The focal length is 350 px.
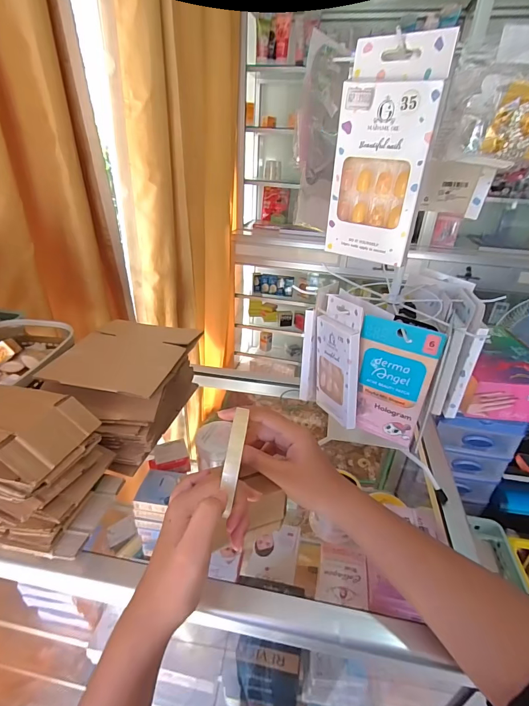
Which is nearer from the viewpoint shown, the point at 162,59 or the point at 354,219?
the point at 354,219

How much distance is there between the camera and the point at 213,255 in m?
1.52

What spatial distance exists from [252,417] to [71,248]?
0.69m

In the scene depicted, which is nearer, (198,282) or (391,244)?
(391,244)

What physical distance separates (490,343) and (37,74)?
92.6 cm

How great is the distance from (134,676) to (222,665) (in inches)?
21.94

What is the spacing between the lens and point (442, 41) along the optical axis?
8.64 inches

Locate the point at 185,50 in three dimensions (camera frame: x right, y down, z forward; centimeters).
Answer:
(-24.4, -93.5, 109.6)

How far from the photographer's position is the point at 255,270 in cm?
216.2

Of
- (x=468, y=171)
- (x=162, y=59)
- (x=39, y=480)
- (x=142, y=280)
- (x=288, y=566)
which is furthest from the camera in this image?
(x=142, y=280)

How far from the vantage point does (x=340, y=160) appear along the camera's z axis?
27.6 centimetres

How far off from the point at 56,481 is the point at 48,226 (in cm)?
64.3

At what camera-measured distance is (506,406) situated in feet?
1.72

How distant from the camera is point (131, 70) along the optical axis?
911mm

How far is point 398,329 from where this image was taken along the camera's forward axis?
0.35 meters

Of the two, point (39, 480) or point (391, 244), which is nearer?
point (391, 244)

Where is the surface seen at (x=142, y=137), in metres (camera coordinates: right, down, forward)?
(-0.336, -0.594, 0.979)

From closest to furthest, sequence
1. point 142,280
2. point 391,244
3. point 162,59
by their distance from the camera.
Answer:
1. point 391,244
2. point 162,59
3. point 142,280

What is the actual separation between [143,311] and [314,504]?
1.08m

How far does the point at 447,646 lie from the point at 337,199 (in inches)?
14.86

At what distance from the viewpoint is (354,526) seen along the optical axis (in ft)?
1.10

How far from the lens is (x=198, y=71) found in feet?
3.84

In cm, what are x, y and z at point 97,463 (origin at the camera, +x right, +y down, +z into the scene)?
(-19.5, 12.9, 41.4)
